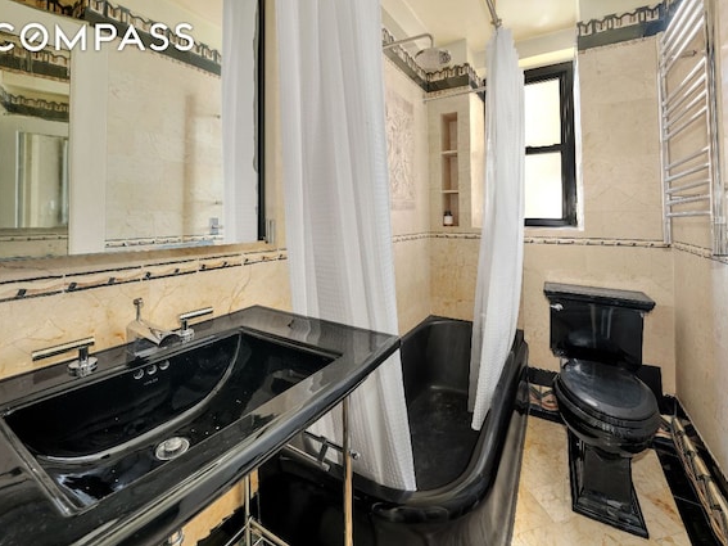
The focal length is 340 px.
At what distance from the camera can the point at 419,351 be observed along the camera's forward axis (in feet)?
7.48

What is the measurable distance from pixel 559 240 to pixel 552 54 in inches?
49.7

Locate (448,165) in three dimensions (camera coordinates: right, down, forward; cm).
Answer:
(66, -83, 263)

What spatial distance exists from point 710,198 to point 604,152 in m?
0.90

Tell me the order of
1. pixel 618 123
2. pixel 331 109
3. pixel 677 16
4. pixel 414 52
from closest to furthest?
1. pixel 331 109
2. pixel 677 16
3. pixel 618 123
4. pixel 414 52

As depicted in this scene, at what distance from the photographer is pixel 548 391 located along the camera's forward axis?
217cm

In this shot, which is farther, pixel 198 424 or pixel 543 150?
pixel 543 150

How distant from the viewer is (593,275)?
6.64 ft

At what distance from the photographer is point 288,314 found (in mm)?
1103

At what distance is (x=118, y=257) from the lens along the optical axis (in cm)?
88

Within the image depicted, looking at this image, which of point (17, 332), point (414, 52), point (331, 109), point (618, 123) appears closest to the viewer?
point (17, 332)

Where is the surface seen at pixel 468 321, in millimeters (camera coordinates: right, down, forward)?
(748, 350, 2425)

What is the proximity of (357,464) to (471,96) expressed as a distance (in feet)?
7.94

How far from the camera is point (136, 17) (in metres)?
0.92

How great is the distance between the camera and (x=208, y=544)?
1.09 metres

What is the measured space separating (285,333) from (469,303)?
183 centimetres

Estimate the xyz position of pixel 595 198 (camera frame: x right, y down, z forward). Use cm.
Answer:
(138, -44, 200)

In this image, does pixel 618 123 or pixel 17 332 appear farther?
pixel 618 123

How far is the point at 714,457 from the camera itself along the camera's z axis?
1348 mm

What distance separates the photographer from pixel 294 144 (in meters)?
1.06

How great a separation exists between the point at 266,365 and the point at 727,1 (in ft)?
6.56

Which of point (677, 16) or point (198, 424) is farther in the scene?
point (677, 16)

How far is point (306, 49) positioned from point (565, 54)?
6.91ft
